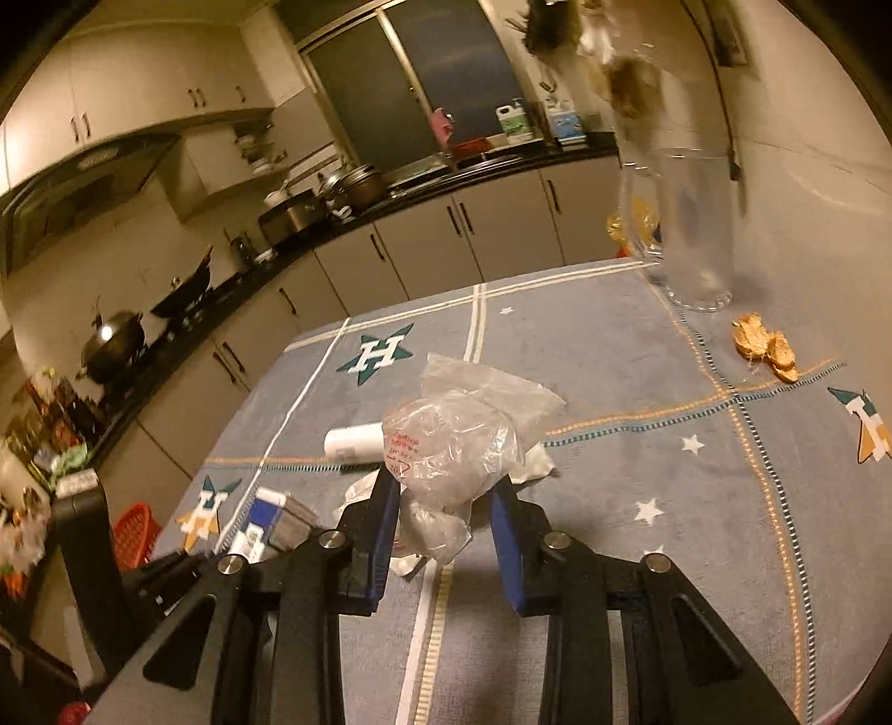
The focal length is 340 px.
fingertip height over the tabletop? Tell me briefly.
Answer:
The tips are 7.9 cm up.
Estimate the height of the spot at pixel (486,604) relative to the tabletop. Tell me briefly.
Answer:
Its height is 0.0 cm.
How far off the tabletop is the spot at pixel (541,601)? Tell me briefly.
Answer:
Its height is 10.4 cm.
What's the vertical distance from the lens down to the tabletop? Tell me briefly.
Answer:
The camera is at 18.2 cm.
